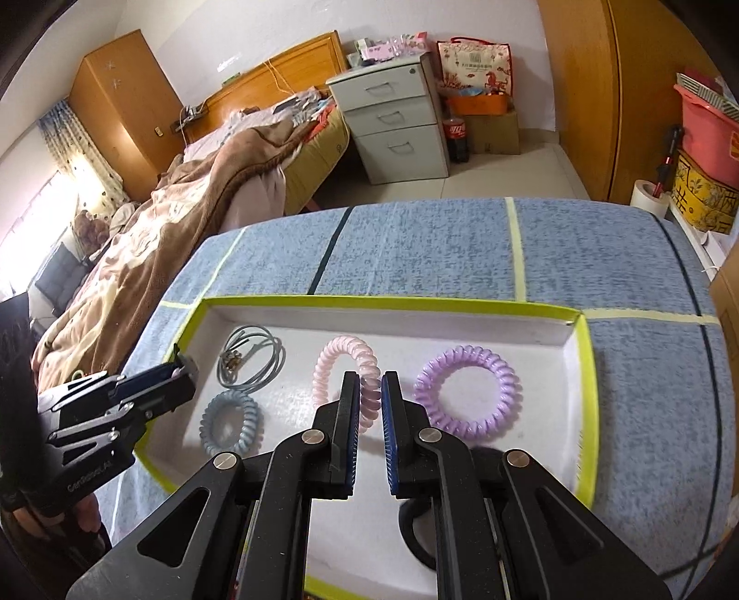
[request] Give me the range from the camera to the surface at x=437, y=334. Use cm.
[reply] Roughly 15.8 centimetres.
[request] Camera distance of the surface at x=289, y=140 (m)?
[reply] I'd estimate 0.928 metres.
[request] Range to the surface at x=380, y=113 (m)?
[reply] 0.957 metres.
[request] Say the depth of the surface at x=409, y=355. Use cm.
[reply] That's 16.1 centimetres.
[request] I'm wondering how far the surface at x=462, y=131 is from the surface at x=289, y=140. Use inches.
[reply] They're about 29.9 inches apart.
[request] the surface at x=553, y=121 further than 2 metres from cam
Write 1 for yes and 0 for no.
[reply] 0
